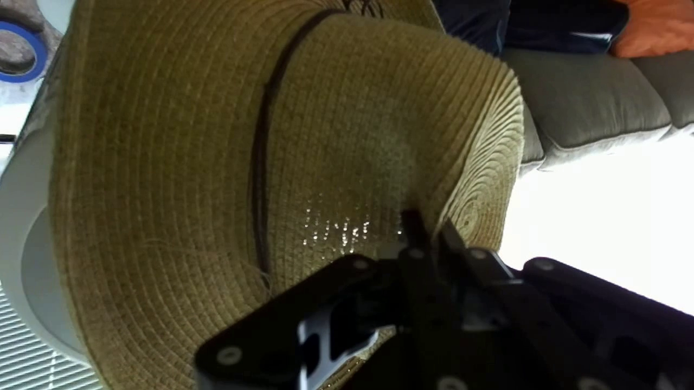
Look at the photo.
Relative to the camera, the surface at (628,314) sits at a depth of 99 mm.
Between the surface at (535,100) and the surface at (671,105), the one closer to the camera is the surface at (535,100).
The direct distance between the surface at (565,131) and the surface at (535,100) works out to 123 mm.
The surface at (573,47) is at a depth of 1189 mm.
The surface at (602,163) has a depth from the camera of 1315 mm.
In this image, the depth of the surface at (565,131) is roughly 1132 mm.
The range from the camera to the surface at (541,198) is 1304 mm.
